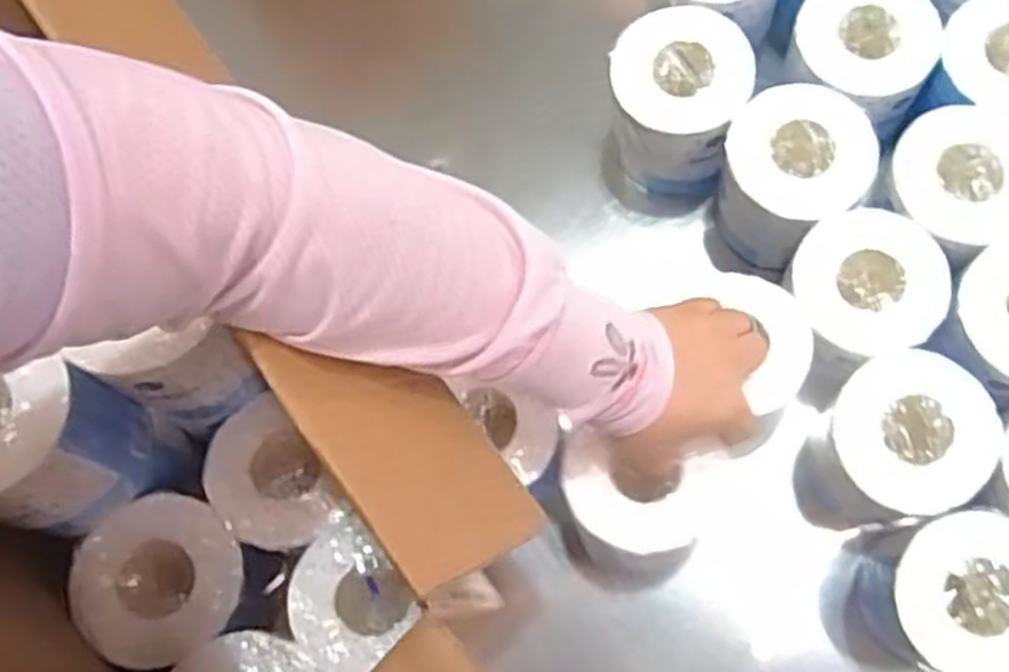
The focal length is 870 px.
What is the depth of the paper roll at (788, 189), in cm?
63.9
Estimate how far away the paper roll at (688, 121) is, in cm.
67.1
